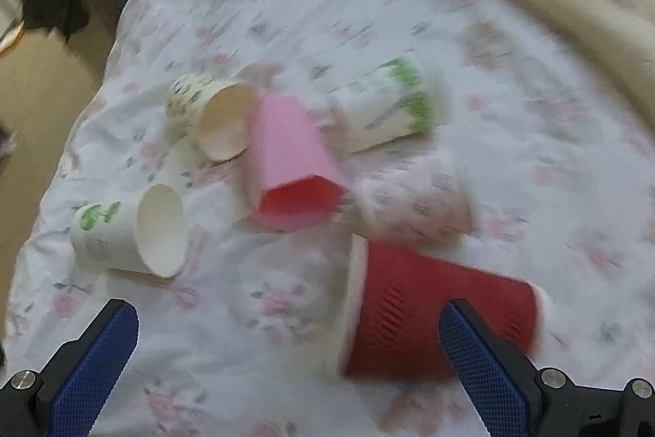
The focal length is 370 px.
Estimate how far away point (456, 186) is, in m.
0.203
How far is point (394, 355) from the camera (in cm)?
16.7
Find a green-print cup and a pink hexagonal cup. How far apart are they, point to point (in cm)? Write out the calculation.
Green-print cup: at (396, 101), depth ≈ 25.5 cm
Pink hexagonal cup: at (294, 179), depth ≈ 23.2 cm
Gap across the image ≈ 9.6 cm
Depth gap = 25.5 - 23.2 = 2.3 cm
Distance = √(gap across the image² + depth gap²) = √(9.6² + 2.3²) = 9.9 cm
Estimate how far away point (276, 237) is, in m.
0.279
